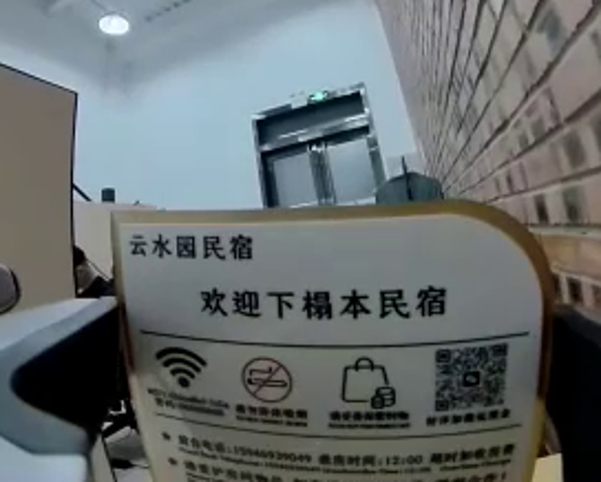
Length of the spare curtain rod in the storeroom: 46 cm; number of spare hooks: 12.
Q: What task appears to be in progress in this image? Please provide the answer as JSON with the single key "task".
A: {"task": "holding up a printed guesthouse sign with a gripper"}
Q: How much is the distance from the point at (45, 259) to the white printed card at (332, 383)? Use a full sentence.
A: The estimated distance from the white printed card at (332, 383) to the point at (45, 259) is 136.7cm.
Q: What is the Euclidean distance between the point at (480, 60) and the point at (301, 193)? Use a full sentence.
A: Between the point at (480, 60) and the point at (301, 193), the distance is 451.1cm.
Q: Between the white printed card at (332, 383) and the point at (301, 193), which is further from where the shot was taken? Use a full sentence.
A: Of the point at (301, 193) and the white printed card at (332, 383), the camera is farther from the point at (301, 193).
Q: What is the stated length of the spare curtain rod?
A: 46 cm
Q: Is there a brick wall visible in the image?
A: Yes, a brick wall is visible on the right side of the image.
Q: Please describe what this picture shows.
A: The picture shows a white sign with a gold-coloured edge, Chinese text, icons and a QR code held in front of the camera between the gripper's fingers, with a brick wall, a pale wall and a set of double doors in the background.
